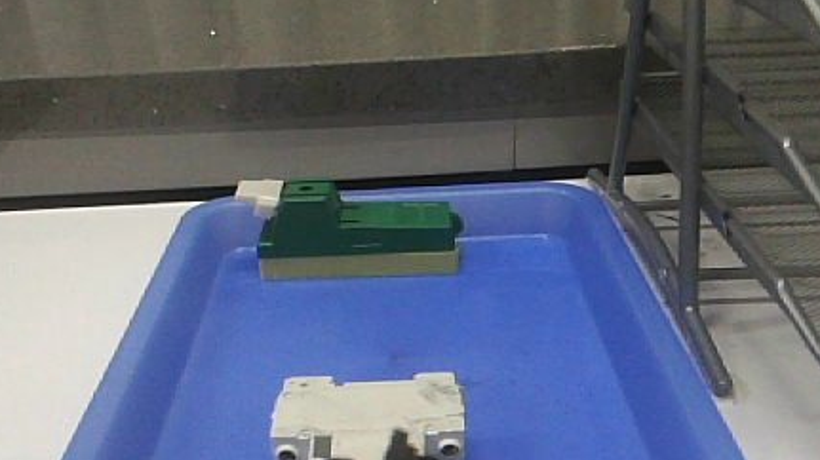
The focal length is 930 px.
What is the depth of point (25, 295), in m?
0.560
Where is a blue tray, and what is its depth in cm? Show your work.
Pixel: (155, 413)
Opposite edges: (101, 381), (694, 363)
Size in pixels = √((694 - 101)² + (381 - 363)²) = 593 px
Physical size ≈ 26.1 cm
Depth = focal length × physical size / size in pixels = 930 × 26.1 / 593 = 40.9 cm
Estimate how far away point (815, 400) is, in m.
0.429
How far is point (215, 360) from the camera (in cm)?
48.0
